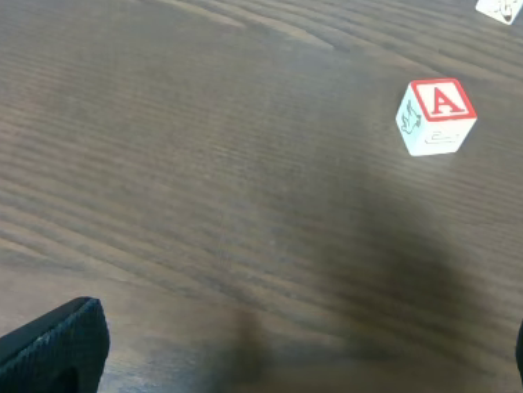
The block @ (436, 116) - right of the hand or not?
Yes.
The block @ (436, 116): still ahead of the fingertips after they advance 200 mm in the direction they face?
No.
